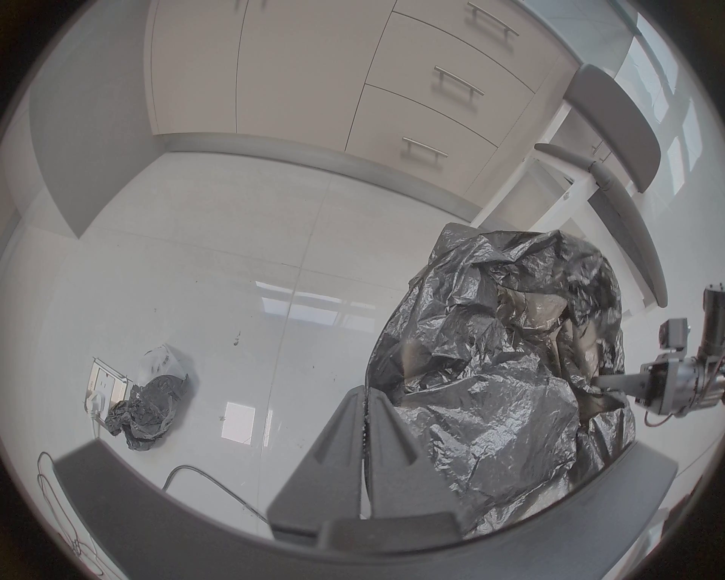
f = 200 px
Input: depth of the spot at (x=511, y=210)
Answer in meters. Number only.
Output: 0.635
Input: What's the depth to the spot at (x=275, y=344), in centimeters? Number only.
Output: 32.5
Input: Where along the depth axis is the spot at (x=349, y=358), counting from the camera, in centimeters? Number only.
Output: 35.4
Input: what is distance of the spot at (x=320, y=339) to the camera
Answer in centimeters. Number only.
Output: 35.5
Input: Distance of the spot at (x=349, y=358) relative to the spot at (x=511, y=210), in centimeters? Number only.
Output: 82.3
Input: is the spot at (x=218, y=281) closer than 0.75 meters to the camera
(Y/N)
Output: Y
